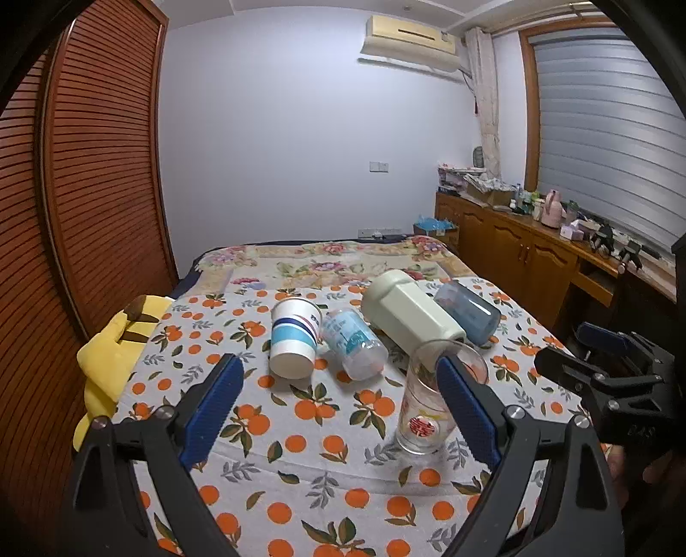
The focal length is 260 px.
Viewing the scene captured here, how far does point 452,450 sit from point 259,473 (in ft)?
0.62

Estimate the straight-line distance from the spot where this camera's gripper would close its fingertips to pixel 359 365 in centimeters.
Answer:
16.8

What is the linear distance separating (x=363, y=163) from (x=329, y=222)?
60.2 cm

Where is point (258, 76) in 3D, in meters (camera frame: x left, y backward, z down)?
(0.664, -1.536, -1.671)

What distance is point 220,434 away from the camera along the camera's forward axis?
22.1 centimetres

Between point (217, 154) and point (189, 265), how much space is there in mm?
1026

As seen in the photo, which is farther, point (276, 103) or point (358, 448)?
point (276, 103)

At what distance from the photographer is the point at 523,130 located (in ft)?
4.84

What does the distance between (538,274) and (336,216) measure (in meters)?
1.66

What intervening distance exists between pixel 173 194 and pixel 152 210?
1.12m

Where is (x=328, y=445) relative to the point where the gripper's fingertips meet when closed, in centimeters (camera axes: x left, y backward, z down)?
(1.2, -9.3, 12.2)

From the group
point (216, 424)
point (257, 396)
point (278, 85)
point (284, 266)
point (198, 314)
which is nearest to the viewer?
point (216, 424)

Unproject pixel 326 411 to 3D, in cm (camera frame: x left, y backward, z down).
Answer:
(1.7, -26.2, 13.6)

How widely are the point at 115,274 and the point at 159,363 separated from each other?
2.169 feet

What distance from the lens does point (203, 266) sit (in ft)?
3.90

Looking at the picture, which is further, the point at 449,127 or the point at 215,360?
the point at 449,127

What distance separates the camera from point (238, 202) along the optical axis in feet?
6.55

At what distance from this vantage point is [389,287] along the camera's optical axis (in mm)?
345

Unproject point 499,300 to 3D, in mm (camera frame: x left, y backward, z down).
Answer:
(-323, -471, 33)

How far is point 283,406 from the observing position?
0.26m

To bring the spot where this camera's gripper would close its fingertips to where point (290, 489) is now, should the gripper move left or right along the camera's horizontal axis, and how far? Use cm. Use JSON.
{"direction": "left", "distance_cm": 4.5}

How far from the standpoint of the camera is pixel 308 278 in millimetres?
1139

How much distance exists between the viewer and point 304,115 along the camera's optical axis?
1787mm

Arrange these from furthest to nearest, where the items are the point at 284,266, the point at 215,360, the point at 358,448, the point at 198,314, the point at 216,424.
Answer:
the point at 284,266 > the point at 198,314 > the point at 215,360 > the point at 358,448 > the point at 216,424

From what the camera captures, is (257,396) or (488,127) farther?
(488,127)

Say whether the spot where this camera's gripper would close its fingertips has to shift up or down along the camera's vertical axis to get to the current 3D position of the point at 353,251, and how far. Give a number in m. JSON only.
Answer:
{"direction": "up", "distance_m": 0.214}

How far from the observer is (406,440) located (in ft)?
0.68
